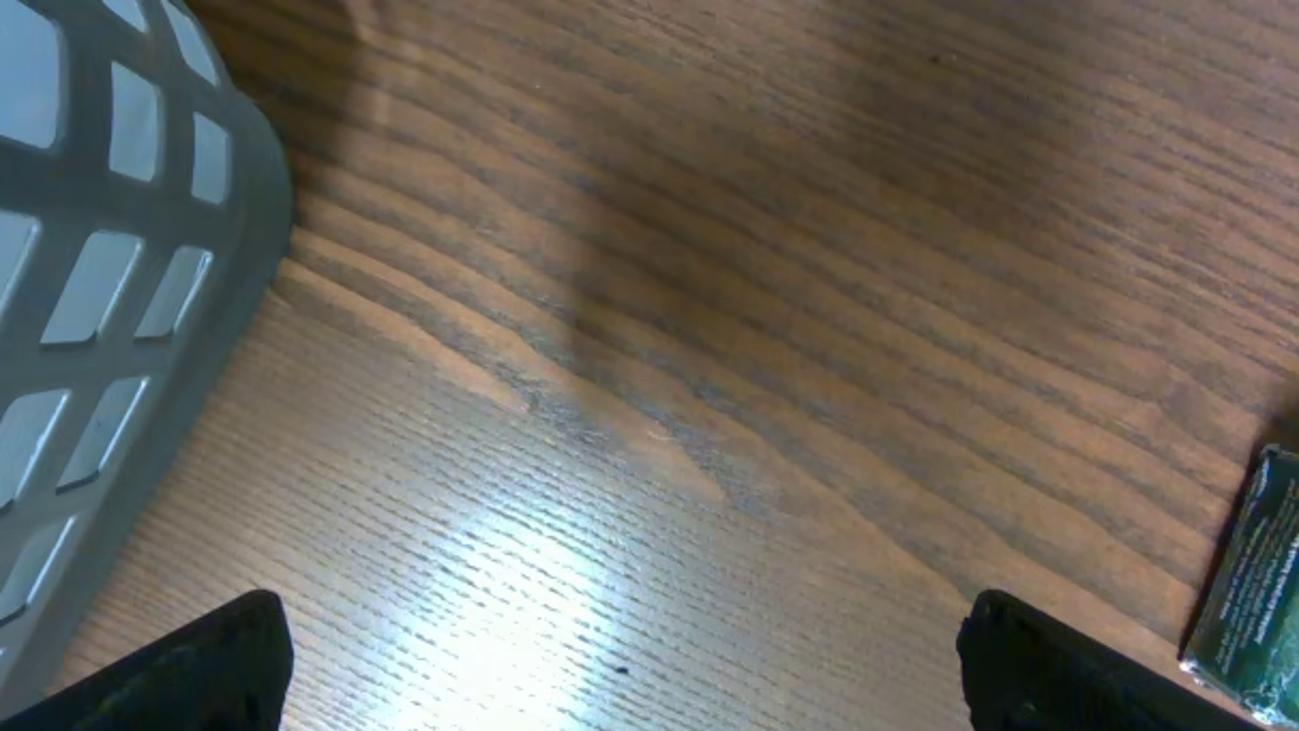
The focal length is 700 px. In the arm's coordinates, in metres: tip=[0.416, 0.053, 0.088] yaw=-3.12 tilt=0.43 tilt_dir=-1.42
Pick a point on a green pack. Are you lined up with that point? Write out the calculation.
Green pack: pixel (1240, 657)
Spot straight below the gripper: (638, 498)
Gap right in the picture ~ 0.150 m
Gap up in the picture ~ -0.034 m
Picture right, in the arm's axes = (cos(yaw), sin(yaw)) = (cos(-3.12), sin(-3.12)) = (-1.000, -0.022)
Picture up, in the arm's axes = (-sin(yaw), cos(yaw)) = (0.022, -1.000)
Move = gap right * picture right + gap up * picture up = 0.150 * (-1.000, -0.022) + (-0.034) * (0.022, -1.000) = (-0.151, 0.031) m
New position = tip + move = (0.416, 0.053) + (-0.151, 0.031) = (0.265, 0.084) m
Distance to move = sqrt((-0.151)**2 + 0.031**2) = 0.154 m
Lined up (within 0.02 m)? 0.154 >= 0.02, so no
